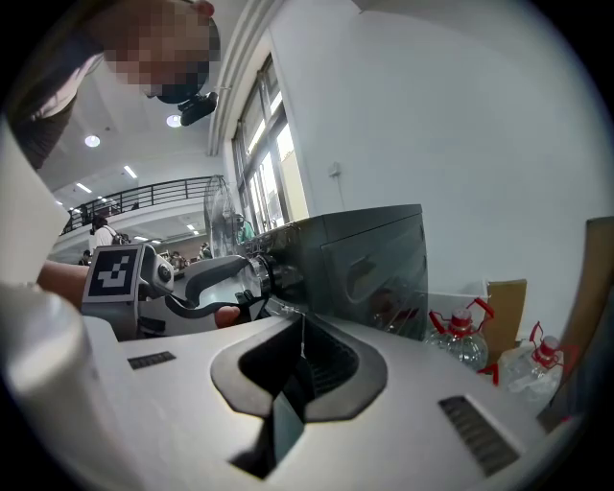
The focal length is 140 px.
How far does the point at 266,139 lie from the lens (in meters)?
2.08

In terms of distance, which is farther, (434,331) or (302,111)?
(302,111)

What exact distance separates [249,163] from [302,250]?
133.37 inches

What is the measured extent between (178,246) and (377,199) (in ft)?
22.97

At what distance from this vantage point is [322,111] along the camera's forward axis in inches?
33.78

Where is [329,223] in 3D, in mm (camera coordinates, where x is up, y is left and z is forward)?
(21, -20, 144)

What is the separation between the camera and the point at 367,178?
77.7 centimetres

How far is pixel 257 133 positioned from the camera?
248.8 cm

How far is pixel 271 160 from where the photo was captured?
2.13m

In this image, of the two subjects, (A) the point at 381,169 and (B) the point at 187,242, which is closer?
(A) the point at 381,169

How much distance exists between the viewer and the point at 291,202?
2048 mm

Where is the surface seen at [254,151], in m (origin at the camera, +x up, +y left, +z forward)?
(1.805, 1.060, 2.424)

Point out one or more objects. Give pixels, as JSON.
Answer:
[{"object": "dial", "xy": [252, 270]}]

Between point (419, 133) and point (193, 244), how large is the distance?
7.17m

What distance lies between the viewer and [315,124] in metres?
0.95

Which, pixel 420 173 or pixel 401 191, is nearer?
pixel 420 173

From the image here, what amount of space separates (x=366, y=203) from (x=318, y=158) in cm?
54.6

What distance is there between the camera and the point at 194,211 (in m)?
4.29
